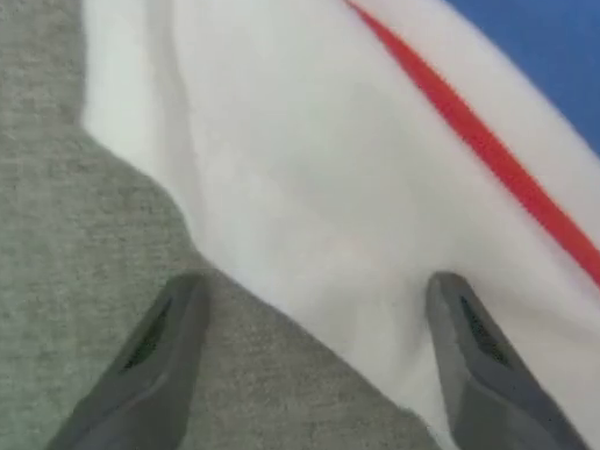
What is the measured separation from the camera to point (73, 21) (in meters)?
0.107

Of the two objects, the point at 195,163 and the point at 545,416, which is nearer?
the point at 545,416

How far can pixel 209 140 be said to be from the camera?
0.336ft

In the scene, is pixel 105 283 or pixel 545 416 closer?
pixel 545 416

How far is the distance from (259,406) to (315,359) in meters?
0.012

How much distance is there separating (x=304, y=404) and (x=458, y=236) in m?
0.040

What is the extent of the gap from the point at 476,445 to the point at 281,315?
3.9 centimetres

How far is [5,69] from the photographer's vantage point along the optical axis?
10.3cm

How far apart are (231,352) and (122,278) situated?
2.2cm

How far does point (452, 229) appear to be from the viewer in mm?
104

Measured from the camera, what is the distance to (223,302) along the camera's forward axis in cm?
10.1

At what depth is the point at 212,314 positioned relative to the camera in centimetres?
10.0

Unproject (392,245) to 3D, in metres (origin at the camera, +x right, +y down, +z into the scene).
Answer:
(0.017, 0.004, 0.105)

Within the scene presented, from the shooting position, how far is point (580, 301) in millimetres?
106

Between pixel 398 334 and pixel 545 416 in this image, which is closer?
pixel 545 416

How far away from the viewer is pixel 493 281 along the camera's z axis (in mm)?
107

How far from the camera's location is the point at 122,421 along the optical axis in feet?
0.242

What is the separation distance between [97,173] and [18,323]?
27mm

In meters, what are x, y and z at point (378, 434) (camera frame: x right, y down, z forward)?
(0.014, 0.037, 0.102)

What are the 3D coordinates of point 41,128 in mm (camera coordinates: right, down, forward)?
(-44, -17, 101)

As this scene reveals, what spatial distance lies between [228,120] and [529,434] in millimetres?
69
